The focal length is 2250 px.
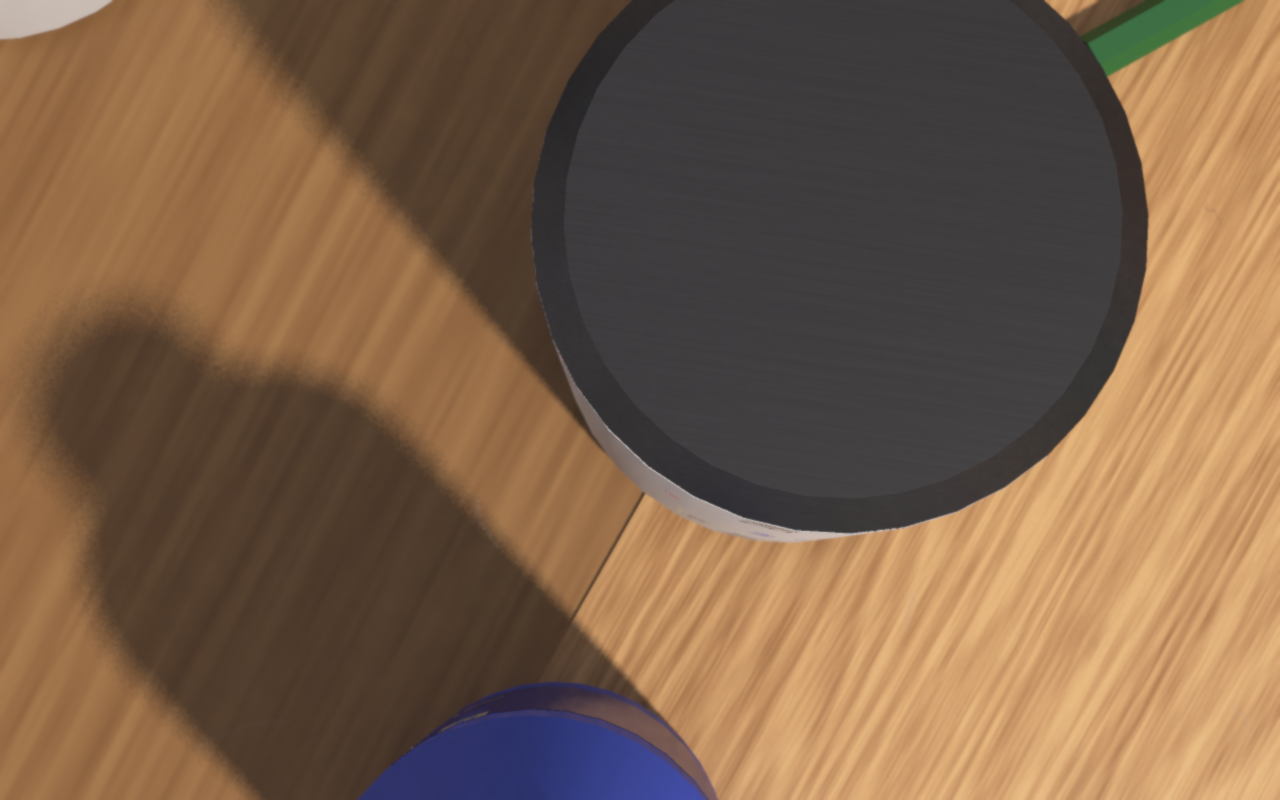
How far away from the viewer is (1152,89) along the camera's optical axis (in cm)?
37.8

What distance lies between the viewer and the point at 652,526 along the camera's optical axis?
0.373 m

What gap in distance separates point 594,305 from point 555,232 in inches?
0.39

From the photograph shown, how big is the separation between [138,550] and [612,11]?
12.0cm

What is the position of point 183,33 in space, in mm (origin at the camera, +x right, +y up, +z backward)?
(-77, 62, -379)

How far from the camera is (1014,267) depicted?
265 mm

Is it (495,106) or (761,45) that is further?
(495,106)

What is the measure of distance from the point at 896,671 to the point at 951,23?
0.450 ft

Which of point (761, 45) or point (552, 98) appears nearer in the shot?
point (761, 45)

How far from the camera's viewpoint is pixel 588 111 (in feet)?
0.873

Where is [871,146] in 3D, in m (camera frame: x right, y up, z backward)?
(0.027, 0.030, -0.266)

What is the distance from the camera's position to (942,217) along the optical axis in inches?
10.44

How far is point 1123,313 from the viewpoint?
267 mm

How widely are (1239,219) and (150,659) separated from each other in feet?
0.641

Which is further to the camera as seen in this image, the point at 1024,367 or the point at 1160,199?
the point at 1160,199

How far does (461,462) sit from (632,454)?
10.5cm

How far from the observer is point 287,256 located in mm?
376

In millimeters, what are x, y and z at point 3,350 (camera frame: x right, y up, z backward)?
(-106, 8, -375)

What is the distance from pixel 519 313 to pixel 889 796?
0.330 feet

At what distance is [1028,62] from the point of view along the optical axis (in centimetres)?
26.7

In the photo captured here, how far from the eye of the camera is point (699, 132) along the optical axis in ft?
0.873
